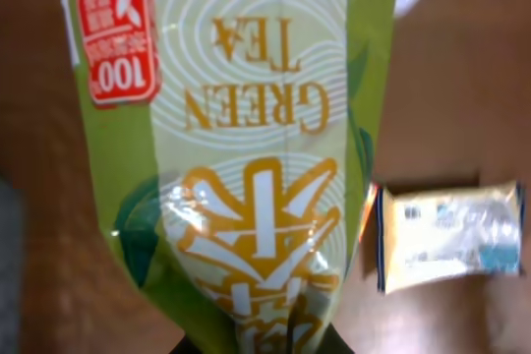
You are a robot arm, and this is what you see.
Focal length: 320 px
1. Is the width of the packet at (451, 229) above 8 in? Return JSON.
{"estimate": false}
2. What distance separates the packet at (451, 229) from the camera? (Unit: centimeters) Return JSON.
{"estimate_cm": 41.6}
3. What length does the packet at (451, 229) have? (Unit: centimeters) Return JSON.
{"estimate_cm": 19.7}
